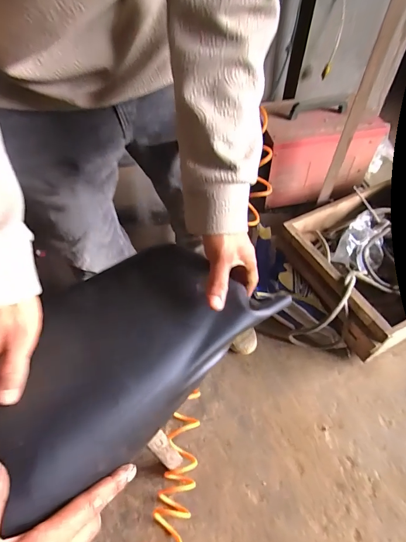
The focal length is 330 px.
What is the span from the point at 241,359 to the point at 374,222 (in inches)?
22.32

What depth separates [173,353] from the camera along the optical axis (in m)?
0.352

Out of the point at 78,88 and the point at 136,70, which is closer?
the point at 78,88

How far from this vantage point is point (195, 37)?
0.326m

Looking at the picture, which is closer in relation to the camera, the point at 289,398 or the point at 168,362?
the point at 168,362

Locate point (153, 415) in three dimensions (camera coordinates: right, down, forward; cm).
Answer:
(-5.1, 14.8, 34.2)

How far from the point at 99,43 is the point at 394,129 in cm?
143.5

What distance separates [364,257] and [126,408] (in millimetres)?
907

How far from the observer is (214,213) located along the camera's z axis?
14.52 inches

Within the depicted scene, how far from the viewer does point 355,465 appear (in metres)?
0.794

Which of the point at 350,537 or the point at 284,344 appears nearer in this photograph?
the point at 350,537

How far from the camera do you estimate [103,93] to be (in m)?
0.412

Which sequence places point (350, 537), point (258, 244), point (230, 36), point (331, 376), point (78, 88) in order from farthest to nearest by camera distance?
point (258, 244) > point (331, 376) > point (350, 537) > point (78, 88) > point (230, 36)

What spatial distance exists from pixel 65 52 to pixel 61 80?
46mm

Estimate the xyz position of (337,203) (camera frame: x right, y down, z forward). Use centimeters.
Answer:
(41.1, -20.4, 101.5)

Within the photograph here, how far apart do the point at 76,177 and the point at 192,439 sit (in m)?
0.679

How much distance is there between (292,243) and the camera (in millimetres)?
983

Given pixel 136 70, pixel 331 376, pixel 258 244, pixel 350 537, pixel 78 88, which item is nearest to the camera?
pixel 78 88

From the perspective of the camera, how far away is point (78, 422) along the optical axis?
0.314 metres

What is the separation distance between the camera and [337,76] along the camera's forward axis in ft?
3.682

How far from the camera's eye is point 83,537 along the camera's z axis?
0.985 ft

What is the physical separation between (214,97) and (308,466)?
0.825 meters

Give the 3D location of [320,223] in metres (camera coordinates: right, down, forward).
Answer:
(0.370, -0.150, 1.048)
